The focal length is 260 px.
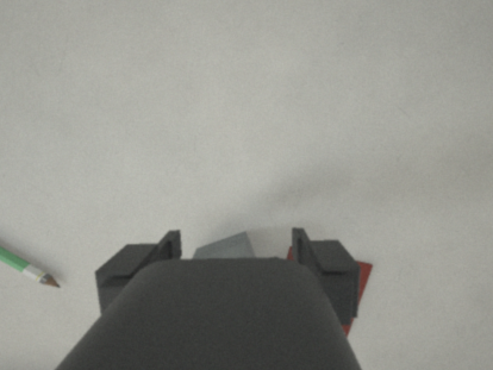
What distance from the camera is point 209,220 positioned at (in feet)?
0.651

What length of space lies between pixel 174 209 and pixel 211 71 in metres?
0.102

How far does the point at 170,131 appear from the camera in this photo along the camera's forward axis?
18.6 cm

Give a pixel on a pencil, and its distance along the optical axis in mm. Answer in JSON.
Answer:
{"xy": [0, 252], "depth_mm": 199}

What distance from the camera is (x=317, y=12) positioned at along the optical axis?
16.9 centimetres

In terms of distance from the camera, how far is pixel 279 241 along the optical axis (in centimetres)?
20.1

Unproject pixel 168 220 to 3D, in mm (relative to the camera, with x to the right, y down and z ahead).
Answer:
(-59, 27, 199)

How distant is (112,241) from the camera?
7.99 inches

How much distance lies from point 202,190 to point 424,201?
6.57 inches

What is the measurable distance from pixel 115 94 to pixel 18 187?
0.332 ft

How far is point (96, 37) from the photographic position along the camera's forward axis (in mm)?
174

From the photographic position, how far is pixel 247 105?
0.181 m

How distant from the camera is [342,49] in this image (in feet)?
0.568

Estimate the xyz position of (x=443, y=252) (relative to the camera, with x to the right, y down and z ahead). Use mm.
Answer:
(156, 54, 201)

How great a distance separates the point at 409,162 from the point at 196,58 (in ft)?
0.552
